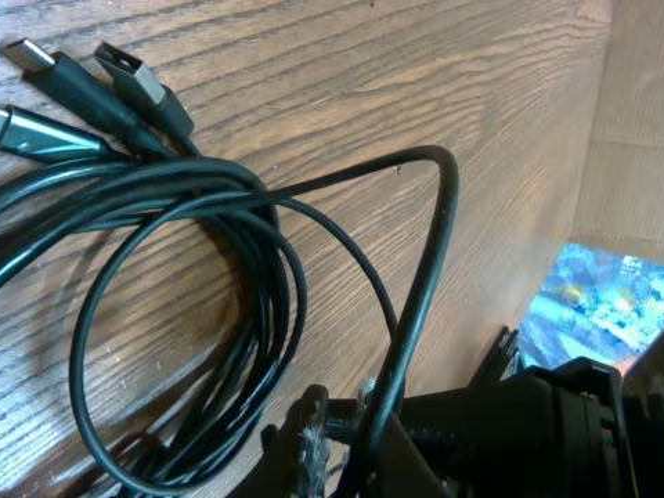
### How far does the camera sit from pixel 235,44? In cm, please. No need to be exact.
15 centimetres

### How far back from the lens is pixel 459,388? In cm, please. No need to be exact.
49 centimetres

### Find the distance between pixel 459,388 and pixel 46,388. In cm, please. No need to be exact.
44 centimetres

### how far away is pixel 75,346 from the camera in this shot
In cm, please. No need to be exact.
13 centimetres

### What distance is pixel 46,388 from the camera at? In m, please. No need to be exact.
0.13 metres

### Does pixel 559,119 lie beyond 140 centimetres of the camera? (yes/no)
No

